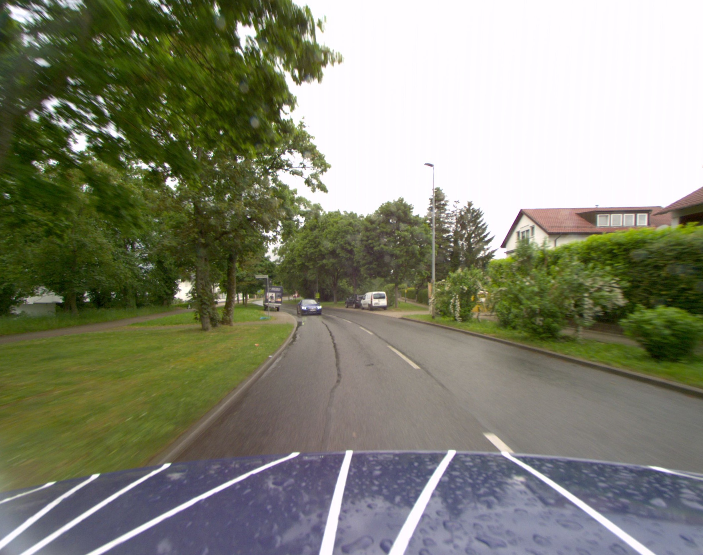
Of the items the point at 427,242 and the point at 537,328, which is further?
the point at 427,242

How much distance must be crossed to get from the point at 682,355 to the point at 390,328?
32.8 feet

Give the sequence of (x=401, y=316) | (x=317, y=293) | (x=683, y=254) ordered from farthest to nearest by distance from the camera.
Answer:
(x=317, y=293), (x=401, y=316), (x=683, y=254)

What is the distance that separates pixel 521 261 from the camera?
8683mm

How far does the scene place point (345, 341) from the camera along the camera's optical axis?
11.3 m

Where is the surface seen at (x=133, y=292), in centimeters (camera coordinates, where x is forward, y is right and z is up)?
(3023, -2175, -150)

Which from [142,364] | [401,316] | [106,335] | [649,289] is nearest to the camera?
[142,364]

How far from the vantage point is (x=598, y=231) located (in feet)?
96.2

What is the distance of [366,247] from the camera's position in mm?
29643

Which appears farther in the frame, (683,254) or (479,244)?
(479,244)

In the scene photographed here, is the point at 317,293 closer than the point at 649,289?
No

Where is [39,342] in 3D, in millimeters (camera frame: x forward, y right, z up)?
(11741, -12269, -2562)

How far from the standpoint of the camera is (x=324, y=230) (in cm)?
4378

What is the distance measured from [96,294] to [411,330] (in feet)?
126

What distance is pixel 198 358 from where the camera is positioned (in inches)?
292

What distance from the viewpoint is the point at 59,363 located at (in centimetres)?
686

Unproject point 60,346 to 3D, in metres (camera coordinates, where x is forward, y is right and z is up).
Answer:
(10.23, -9.98, -2.36)

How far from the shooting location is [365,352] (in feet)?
28.1

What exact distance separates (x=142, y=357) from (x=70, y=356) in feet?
6.04

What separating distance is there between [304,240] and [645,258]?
40559 millimetres

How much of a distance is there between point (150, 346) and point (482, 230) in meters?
42.5

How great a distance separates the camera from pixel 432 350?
8.61 metres

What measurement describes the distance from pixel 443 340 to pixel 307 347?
4.74 m
